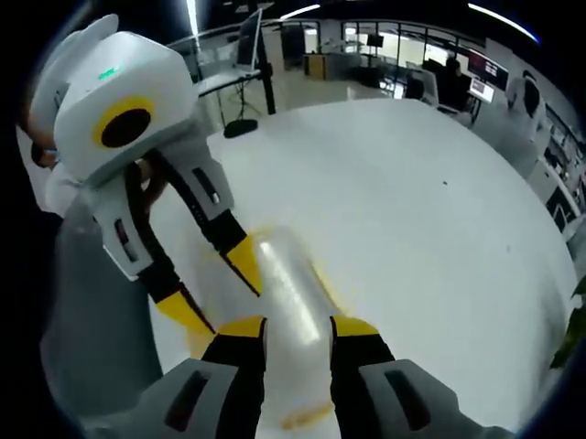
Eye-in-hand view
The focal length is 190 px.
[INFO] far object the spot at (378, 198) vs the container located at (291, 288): spot at (378, 198)
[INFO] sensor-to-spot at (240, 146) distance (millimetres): 444
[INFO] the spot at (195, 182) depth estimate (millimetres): 109
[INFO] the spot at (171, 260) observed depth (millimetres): 262
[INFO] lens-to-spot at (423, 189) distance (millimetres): 312
